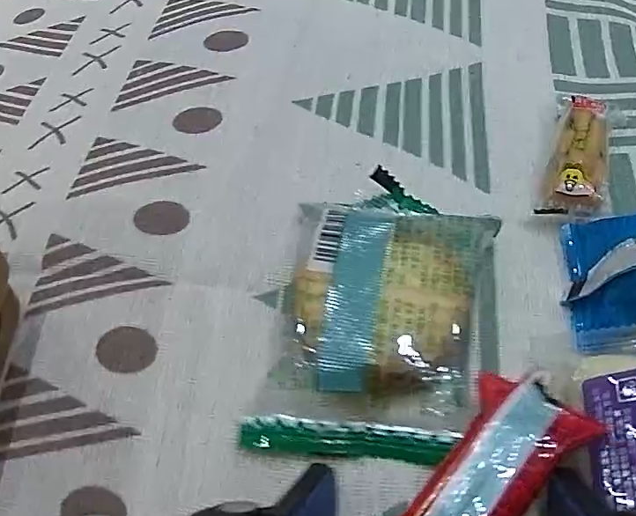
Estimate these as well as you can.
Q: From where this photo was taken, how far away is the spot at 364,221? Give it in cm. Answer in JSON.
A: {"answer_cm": 18.3}
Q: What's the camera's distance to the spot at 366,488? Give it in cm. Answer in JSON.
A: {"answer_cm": 15.6}
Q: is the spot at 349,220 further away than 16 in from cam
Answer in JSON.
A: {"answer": false}
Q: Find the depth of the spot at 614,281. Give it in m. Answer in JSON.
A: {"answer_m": 0.174}
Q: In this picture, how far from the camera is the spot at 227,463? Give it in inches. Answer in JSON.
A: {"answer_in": 6.3}
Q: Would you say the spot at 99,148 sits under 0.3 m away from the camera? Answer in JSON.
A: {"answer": true}
